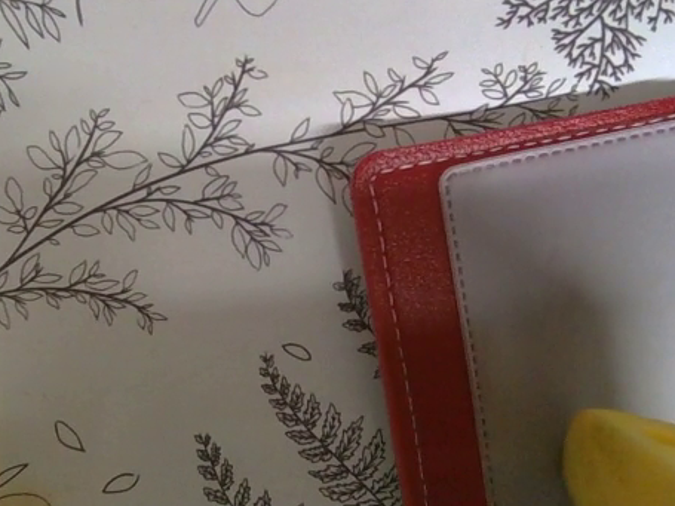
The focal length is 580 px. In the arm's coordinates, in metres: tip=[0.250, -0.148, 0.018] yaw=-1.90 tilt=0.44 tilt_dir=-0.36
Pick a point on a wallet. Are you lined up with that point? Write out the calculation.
Wallet: at (548, 258)
Going straight down, the gripper lands at: (274, 426)
Offset right in the image ≈ 0.045 m
Offset up in the image ≈ 0.028 m
Image right, in the arm's axes = (cos(yaw), sin(yaw)) = (cos(-1.90), sin(-1.90)) = (-0.323, -0.946)
Image up, in the arm's axes = (-sin(yaw), cos(yaw)) = (0.946, -0.323)
Move = offset right * image right + offset up * image up = 0.045 * (-0.323, -0.946) + 0.028 * (0.946, -0.323) = (0.012, -0.052) m
Target = tip + move = (0.250, -0.148) + (0.012, -0.052) = (0.262, -0.200) m
Distance to move = sqrt(0.012^2 + (-0.052)^2) = 0.053 m
Lined up (within 0.02 m)? 0.053 >= 0.02, so no
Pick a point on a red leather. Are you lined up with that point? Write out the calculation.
Red leather: at (396, 195)
Going straight down, the gripper lands at: (274, 426)
Offset right in the image ≈ 0.019 m
Offset up in the image ≈ 0.039 m
Image right, in the arm's axes = (cos(yaw), sin(yaw)) = (cos(-1.90), sin(-1.90)) = (-0.323, -0.946)
Image up, in the arm's axes = (-sin(yaw), cos(yaw)) = (0.946, -0.323)
Move = offset right * image right + offset up * image up = 0.019 * (-0.323, -0.946) + 0.039 * (0.946, -0.323) = (0.031, -0.031) m
Target = tip + move = (0.250, -0.148) + (0.031, -0.031) = (0.281, -0.179) m
Distance to move = sqrt(0.031^2 + (-0.031)^2) = 0.044 m
Lined up (within 0.02 m)? 0.044 >= 0.02, so no
